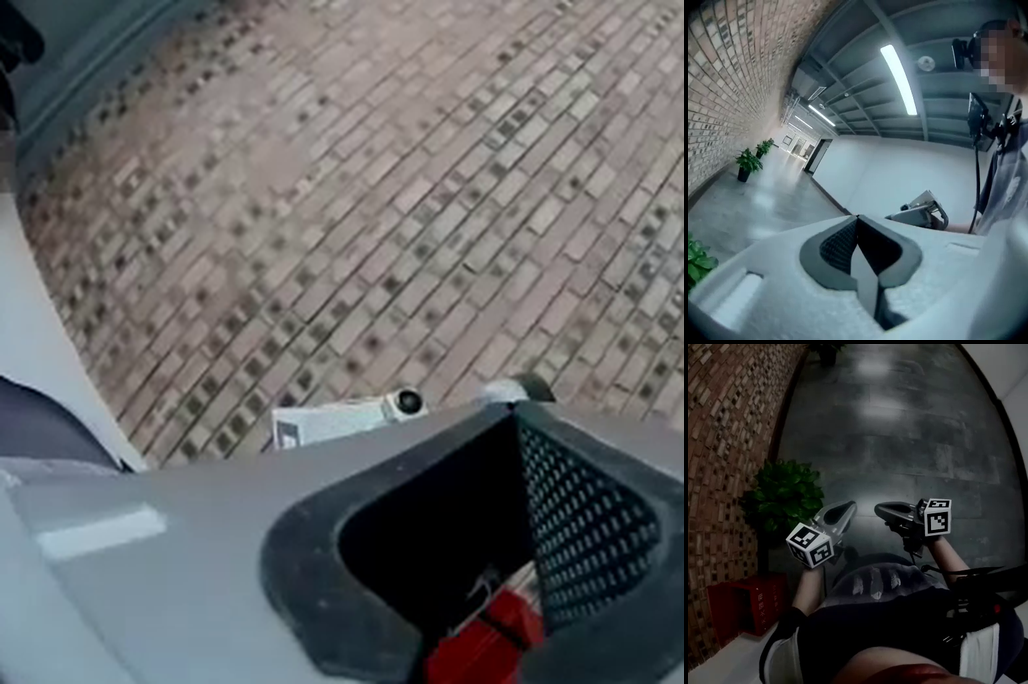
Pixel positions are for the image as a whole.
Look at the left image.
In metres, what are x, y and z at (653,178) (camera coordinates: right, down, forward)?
(0.820, -0.409, 0.765)

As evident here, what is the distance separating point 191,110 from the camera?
3.998ft

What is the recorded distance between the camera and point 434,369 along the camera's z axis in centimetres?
95.1

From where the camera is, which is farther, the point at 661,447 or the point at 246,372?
the point at 246,372

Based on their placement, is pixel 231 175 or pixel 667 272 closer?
pixel 667 272

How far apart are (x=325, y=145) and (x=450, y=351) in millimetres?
663

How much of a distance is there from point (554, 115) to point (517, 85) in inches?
6.06

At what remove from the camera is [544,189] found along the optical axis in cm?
86.8

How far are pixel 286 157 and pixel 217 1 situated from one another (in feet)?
2.78

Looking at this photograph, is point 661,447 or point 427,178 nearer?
point 661,447

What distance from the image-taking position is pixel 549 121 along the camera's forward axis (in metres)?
0.86

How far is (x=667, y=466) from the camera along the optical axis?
6.4 cm

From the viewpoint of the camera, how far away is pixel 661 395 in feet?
2.55

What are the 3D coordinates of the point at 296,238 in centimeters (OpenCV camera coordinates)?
(-12.7, -26.2, 107.0)

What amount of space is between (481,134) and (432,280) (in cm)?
43.4

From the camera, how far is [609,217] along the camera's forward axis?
0.81 metres

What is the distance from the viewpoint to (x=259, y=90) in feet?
3.76
